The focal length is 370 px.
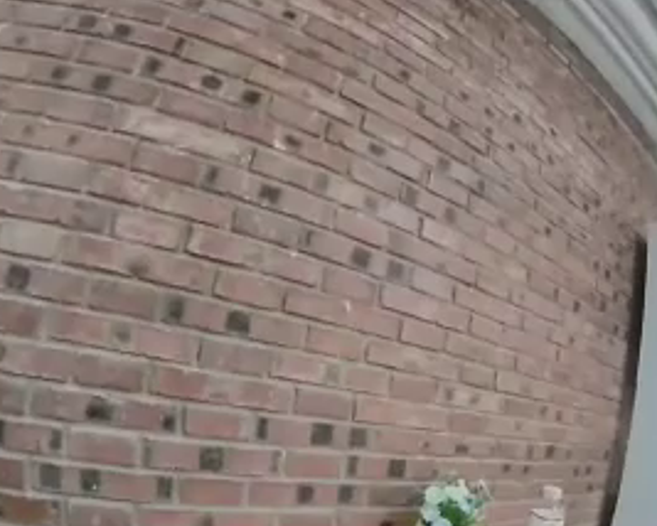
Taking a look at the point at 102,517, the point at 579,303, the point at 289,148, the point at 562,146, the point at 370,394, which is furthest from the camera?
the point at 562,146

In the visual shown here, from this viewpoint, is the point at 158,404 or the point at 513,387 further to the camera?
the point at 513,387

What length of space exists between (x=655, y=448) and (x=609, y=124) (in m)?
1.306

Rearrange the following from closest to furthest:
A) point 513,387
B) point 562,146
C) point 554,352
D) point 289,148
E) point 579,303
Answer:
point 289,148, point 513,387, point 554,352, point 579,303, point 562,146

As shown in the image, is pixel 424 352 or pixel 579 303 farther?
pixel 579 303

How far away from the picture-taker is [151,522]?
51.1cm

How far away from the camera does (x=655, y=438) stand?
0.835m

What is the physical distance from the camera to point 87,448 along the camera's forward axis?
51.5cm

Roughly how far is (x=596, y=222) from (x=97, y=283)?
139.3 centimetres

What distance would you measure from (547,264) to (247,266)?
2.671 feet

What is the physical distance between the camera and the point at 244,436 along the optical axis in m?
0.600

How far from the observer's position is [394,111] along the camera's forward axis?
863mm

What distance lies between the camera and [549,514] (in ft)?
1.712

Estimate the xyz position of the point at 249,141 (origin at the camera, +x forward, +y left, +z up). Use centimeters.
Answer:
(72.7, 14.5, 22.3)

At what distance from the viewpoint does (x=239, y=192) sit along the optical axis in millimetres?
699

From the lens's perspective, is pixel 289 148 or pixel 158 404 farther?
pixel 289 148

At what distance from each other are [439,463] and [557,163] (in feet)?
3.259

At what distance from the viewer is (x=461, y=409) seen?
0.764 m

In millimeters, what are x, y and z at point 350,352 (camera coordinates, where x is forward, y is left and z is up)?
(703, -39, -168)

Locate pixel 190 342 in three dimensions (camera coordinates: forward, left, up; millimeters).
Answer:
(612, 228, -120)

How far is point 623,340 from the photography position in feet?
3.588

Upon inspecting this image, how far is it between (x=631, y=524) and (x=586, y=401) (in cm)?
50.5

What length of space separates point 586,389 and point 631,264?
23.67 inches
